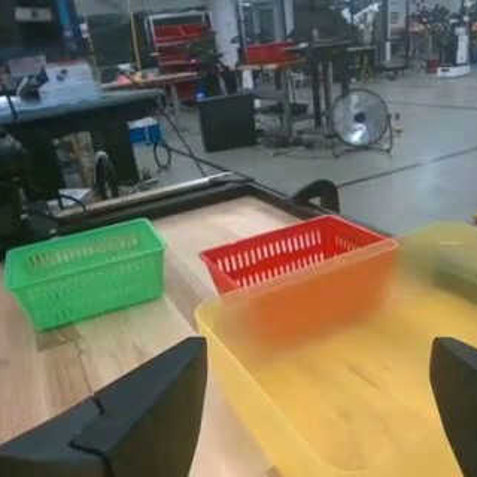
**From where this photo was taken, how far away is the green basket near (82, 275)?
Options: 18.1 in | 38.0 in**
18.1 in

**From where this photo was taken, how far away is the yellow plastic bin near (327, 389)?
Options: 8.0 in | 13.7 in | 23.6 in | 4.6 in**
13.7 in

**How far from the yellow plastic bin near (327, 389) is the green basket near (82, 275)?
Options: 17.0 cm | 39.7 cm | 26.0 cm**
26.0 cm

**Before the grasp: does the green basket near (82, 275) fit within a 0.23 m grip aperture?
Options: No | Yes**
Yes

